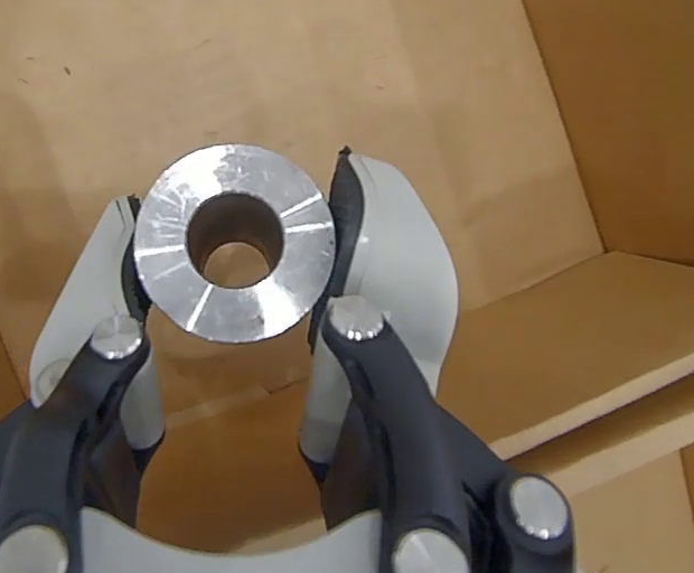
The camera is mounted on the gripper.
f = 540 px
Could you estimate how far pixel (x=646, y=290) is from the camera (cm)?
17
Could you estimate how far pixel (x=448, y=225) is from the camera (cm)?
18
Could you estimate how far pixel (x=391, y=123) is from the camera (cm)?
17
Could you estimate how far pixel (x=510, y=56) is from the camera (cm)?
18
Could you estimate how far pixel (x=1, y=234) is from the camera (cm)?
15
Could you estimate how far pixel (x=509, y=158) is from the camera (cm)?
19
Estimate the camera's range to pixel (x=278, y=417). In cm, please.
16
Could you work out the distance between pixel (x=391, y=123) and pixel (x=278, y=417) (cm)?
10
